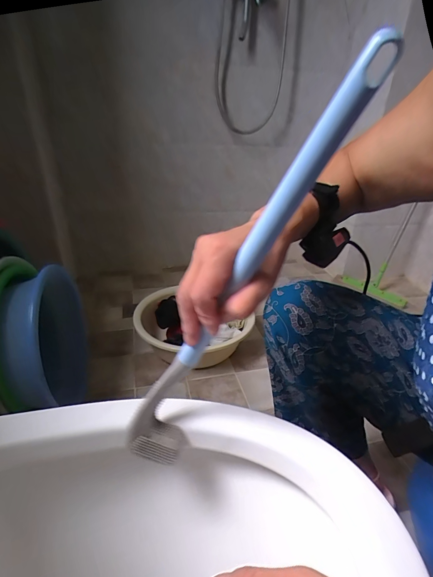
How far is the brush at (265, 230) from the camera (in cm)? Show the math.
Opposite edges: (382, 27), (146, 455)
Physical size across the view ≈ 40.5 cm
Size in the image = sqrt((382 - 146)^2 + (455 - 27)^2) = 489 px
Focal length ≈ 310 px
Depth = focal length * physical size / size in the image = 310 * 40.5 / 489 = 25.7 cm
